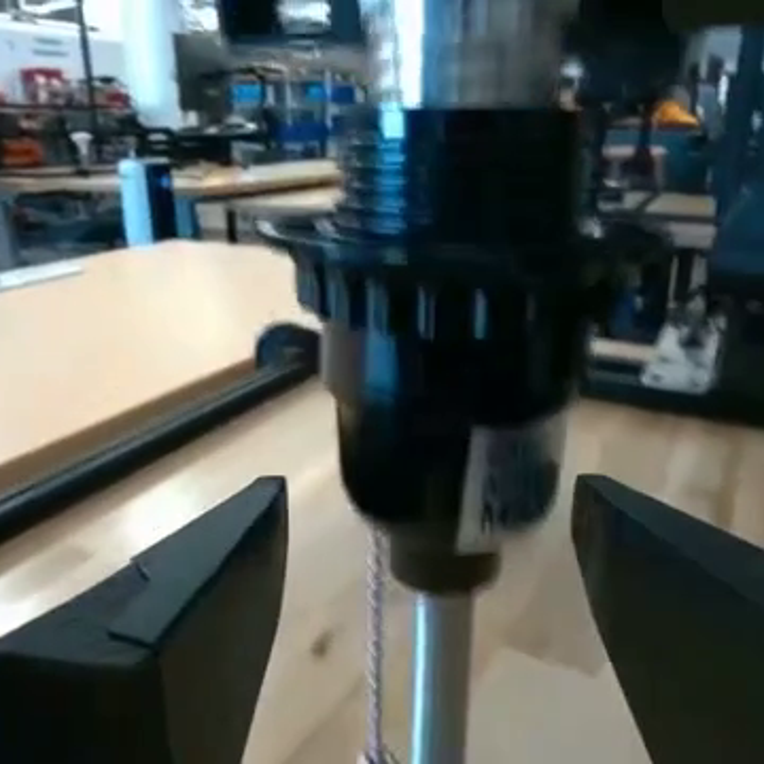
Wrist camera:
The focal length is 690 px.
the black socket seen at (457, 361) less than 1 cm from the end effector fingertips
nope
